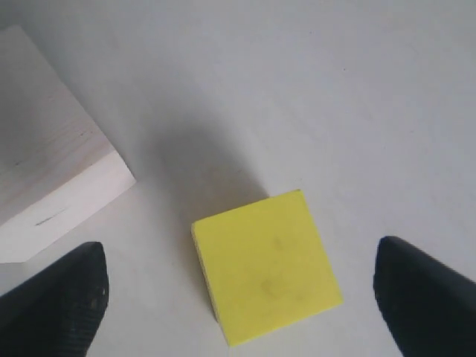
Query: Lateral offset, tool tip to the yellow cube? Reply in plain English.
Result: To be in line with the yellow cube, the fingertips should slide 0.6 in to the right.
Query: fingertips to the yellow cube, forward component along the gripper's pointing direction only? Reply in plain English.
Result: The remaining forward travel before the fingers are even with the yellow cube is 1.8 in.
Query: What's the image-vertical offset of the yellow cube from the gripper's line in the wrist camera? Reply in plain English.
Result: To bring the jaws onto the yellow cube vertically in the wrist view, the gripper should travel 1.6 in down.
